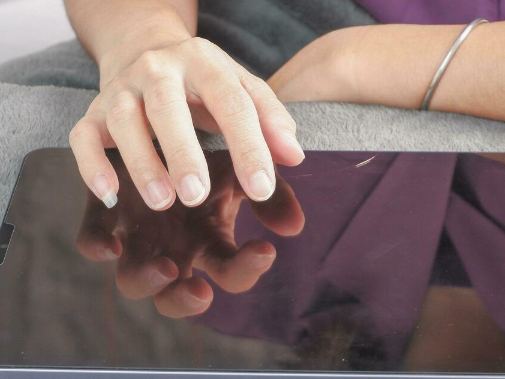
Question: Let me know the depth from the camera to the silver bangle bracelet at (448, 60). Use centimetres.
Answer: 51 centimetres.

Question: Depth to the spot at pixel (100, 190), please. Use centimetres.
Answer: 44 centimetres.

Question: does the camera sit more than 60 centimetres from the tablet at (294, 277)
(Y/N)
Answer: N.

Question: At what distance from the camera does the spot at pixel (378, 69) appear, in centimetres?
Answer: 52 centimetres.

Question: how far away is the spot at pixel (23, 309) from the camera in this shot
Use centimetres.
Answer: 40 centimetres.

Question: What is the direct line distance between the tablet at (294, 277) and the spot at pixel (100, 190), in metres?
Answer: 0.09 metres.

